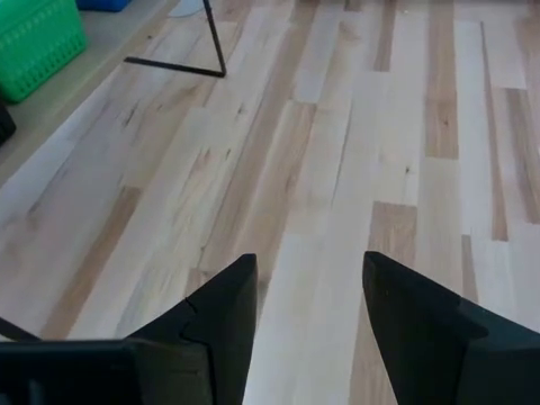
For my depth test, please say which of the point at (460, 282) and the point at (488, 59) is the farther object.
The point at (488, 59).
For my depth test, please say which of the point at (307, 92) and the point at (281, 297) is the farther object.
The point at (307, 92).
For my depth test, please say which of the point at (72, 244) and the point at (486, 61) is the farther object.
The point at (486, 61).
